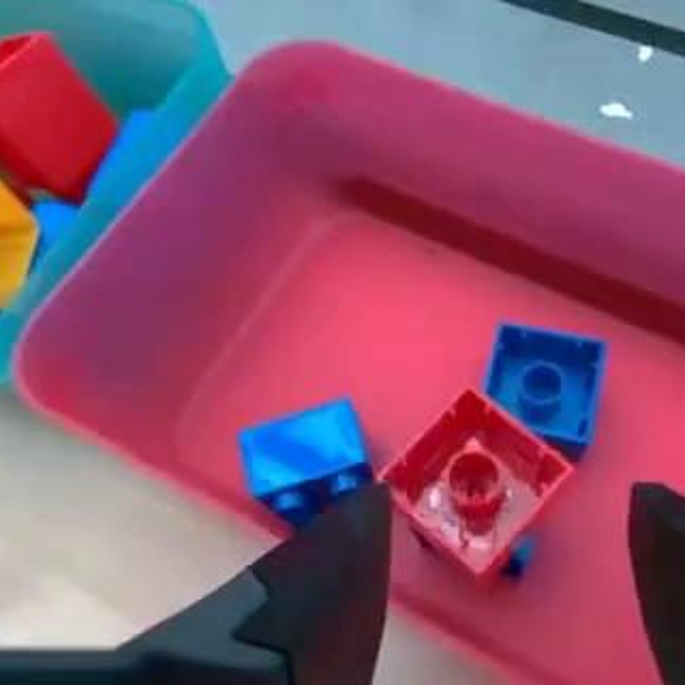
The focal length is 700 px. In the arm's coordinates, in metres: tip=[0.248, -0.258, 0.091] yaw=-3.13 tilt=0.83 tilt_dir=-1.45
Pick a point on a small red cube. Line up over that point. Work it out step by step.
Small red cube: pixel (476, 480)
Where the gripper would land: (521, 605)
Error right in the picture ≈ -0.008 m
Error up in the picture ≈ 0.020 m
Picture right, in the arm's axes = (cos(yaw), sin(yaw)) = (cos(-3.13), sin(-3.13)) = (-1.000, -0.012)
Picture up, in the arm's axes = (-sin(yaw), cos(yaw)) = (0.012, -1.000)
Move = error right * picture right + error up * picture up = -0.008 * (-1.000, -0.012) + 0.020 * (0.012, -1.000) = (0.008, -0.020) m
Goal = tip + move = (0.248, -0.258) + (0.008, -0.020) = (0.256, -0.278) m
Length of the move = sqrt(0.008^2 + (-0.020)^2) = 0.022 m
Already lined up (within 0.02 m)? 0.022 >= 0.02, so no
